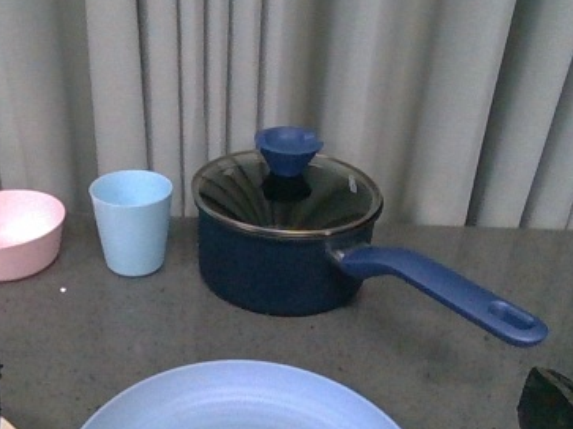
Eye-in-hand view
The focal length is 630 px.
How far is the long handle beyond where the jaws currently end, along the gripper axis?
10.4 inches ahead.
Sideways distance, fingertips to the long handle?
6.2 inches right or so.
